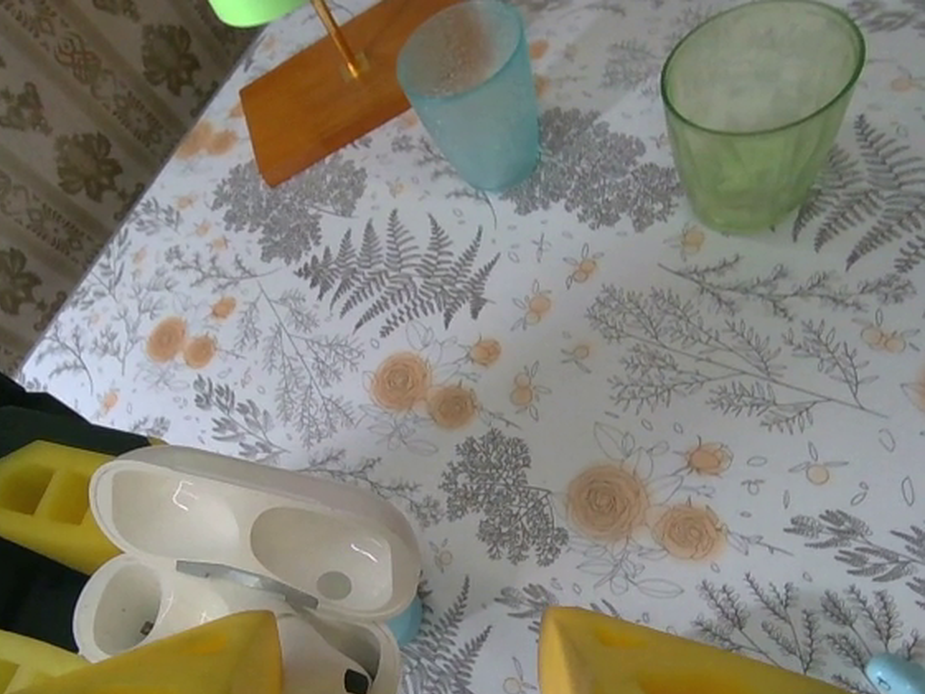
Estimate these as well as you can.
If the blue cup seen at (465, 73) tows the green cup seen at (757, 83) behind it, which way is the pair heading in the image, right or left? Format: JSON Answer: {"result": "left"}
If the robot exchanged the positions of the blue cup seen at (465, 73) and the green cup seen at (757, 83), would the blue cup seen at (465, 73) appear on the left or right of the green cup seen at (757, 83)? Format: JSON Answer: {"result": "right"}
